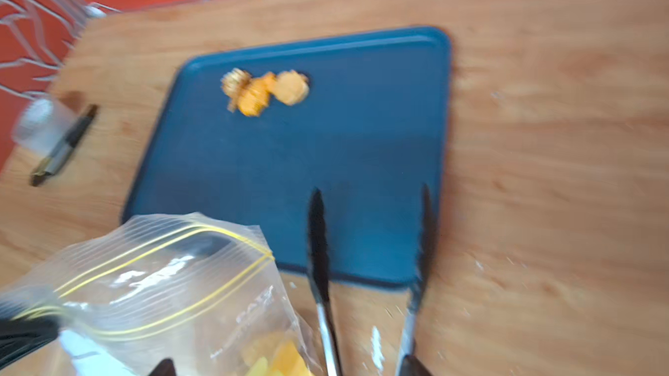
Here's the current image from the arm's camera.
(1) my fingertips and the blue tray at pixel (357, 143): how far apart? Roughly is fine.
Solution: about 0.28 m
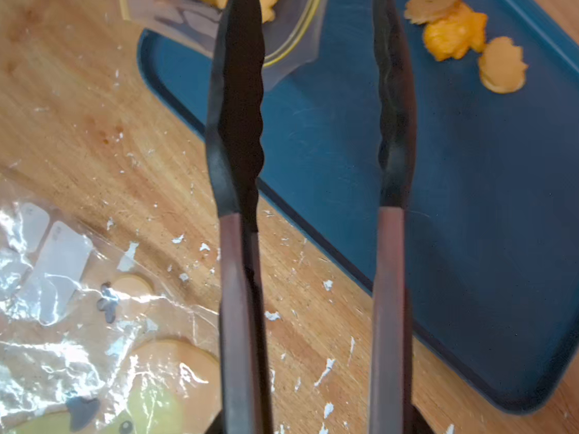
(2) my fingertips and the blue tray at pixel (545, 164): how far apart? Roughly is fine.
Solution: about 0.29 m
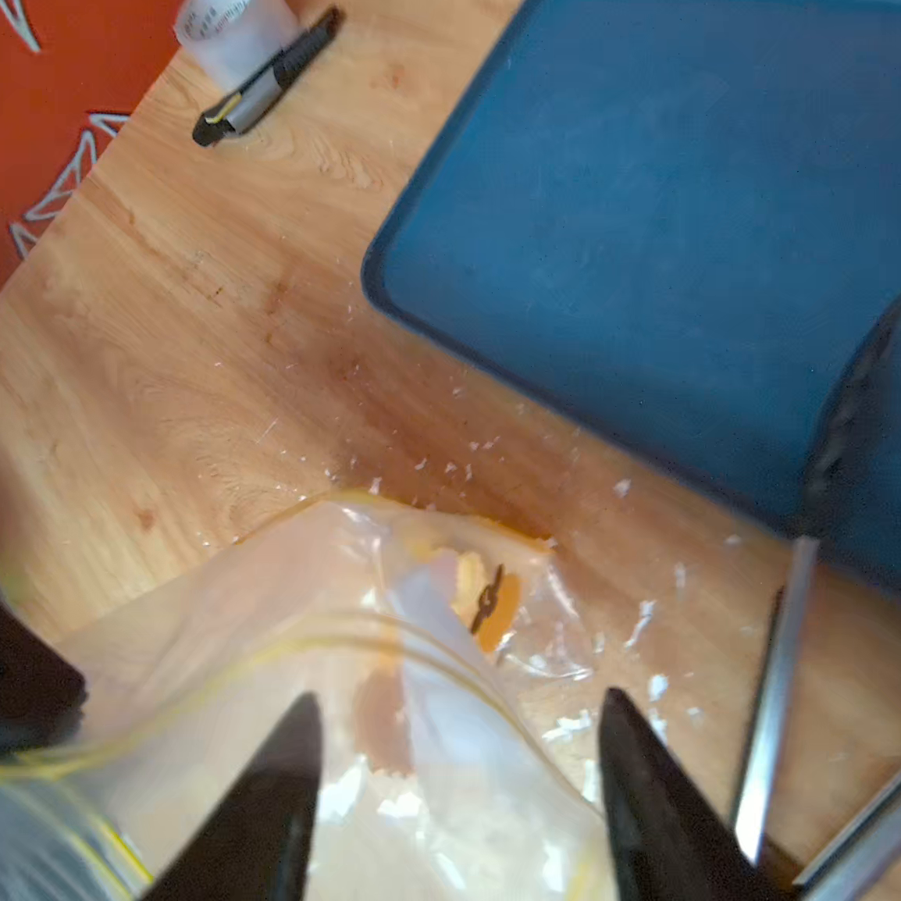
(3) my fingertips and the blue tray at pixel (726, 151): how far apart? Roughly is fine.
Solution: about 0.29 m
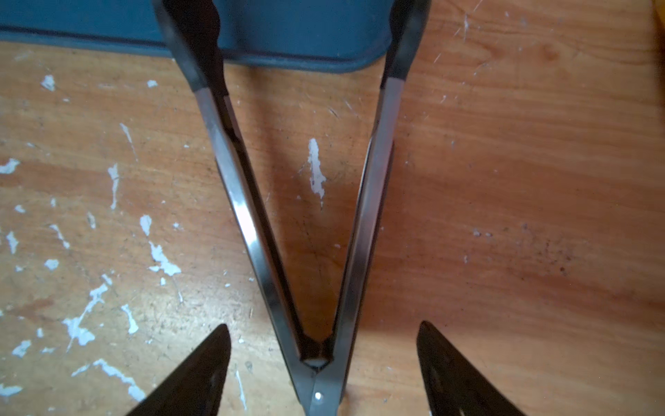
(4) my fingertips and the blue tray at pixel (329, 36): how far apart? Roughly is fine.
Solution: about 0.13 m
